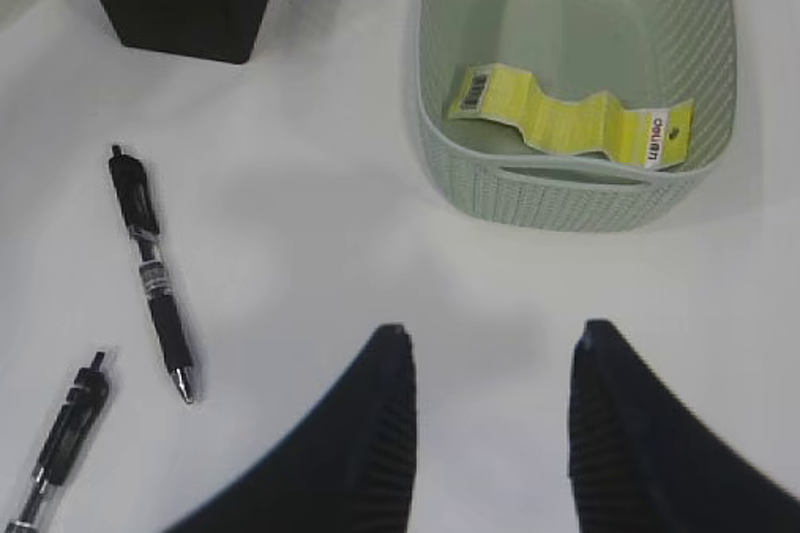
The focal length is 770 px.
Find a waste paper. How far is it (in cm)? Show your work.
Position in the image: (571, 119)
Opposite edges: (455, 95), (691, 140)
Apparent span = √((691 - 455)² + (140 - 95)²) = 240 px
Actual span ≈ 13.4 cm
Depth = focal length × actual span / apparent span = 770 × 13.4 / 240 = 43.0 cm
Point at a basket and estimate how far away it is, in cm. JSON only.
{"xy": [571, 38], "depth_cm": 48.5}
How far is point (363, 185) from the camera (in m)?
0.425
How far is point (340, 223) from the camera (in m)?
0.413
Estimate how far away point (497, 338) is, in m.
0.388
